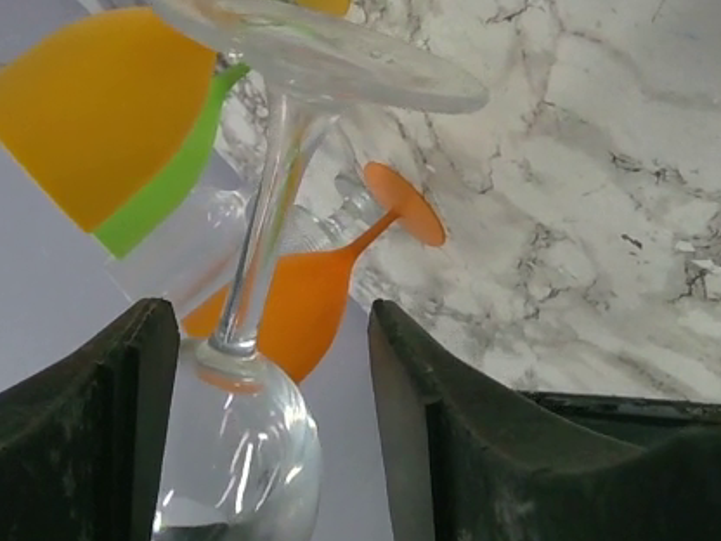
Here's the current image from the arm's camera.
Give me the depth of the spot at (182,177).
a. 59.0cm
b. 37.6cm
b.
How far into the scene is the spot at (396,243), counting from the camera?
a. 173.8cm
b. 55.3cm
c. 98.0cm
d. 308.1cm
b.
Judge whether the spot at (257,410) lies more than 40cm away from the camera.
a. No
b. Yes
a.
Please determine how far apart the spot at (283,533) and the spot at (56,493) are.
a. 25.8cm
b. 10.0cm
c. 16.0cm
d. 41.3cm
b.
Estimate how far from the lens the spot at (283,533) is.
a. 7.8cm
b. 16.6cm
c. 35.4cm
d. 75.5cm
b.
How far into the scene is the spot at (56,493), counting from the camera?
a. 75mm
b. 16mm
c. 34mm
a.
